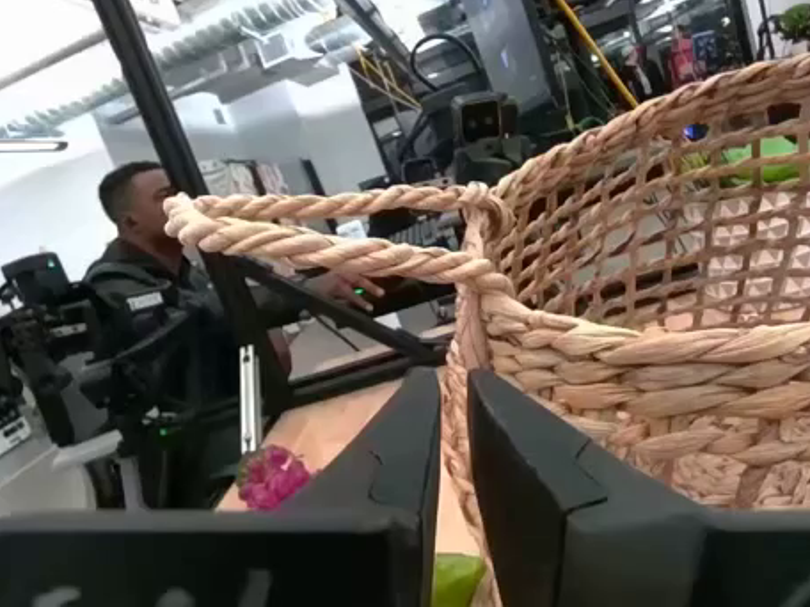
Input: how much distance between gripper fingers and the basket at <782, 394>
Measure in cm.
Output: approx 8.2cm
